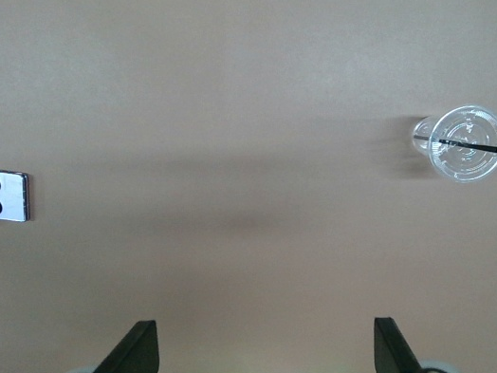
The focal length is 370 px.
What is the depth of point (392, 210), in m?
0.626
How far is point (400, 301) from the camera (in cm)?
66.3
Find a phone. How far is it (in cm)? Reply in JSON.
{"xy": [7, 187], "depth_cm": 62.8}
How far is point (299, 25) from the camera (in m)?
0.567
